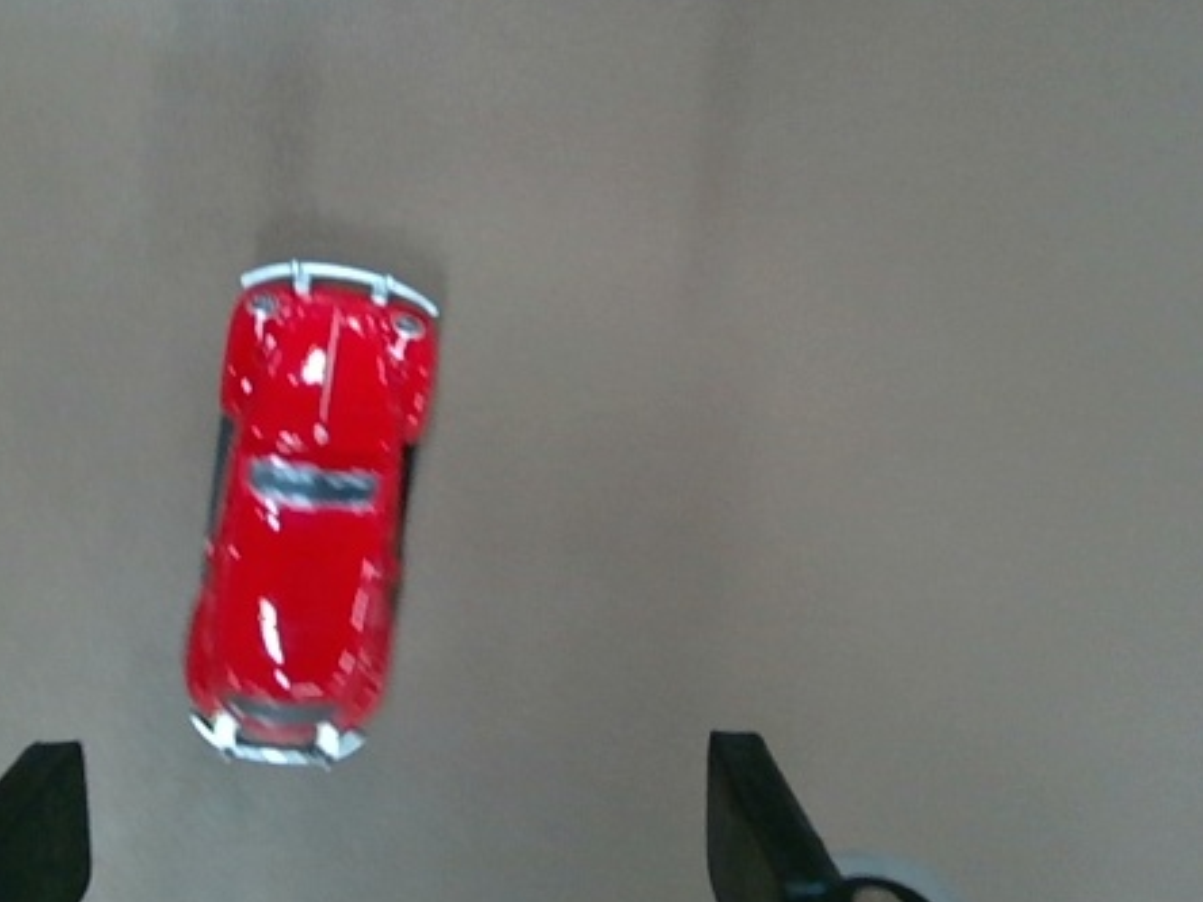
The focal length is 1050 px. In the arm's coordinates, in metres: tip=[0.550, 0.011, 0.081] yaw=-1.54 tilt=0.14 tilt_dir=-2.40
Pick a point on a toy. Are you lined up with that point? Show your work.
Toy: at (331, 342)
Where the gripper would land: (393, 589)
Error right in the picture ≈ -0.010 m
Error up in the picture ≈ 0.055 m
Picture right, in the arm's axes = (cos(yaw), sin(yaw)) = (cos(-1.54), sin(-1.54)) = (0.031, -1.000)
Picture up, in the arm's axes = (-sin(yaw), cos(yaw)) = (1.000, 0.031)
Move = error right * picture right + error up * picture up = -0.010 * (0.031, -1.000) + 0.055 * (1.000, 0.031) = (0.055, 0.012) m
New position = tip + move = (0.550, 0.011) + (0.055, 0.012) = (0.605, 0.023) m
Length of the move = sqrt(0.055^2 + 0.012^2) = 0.056 m
Lined up (within 0.02 m)? 0.056 >= 0.02, so no
